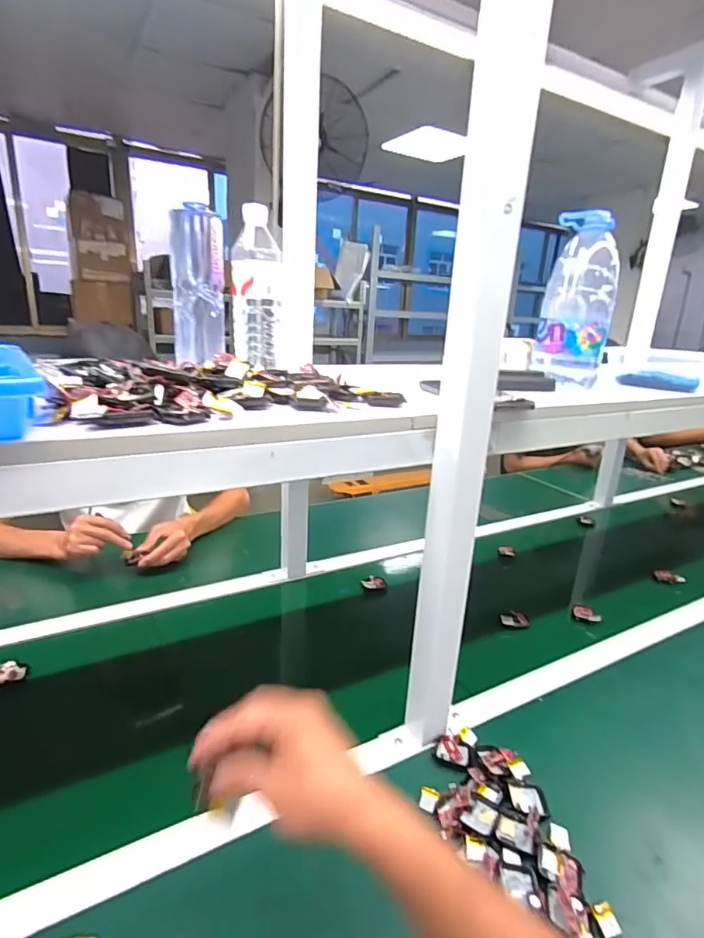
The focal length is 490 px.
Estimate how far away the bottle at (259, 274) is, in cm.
69.2
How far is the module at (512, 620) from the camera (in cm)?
86.1
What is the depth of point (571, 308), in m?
0.68
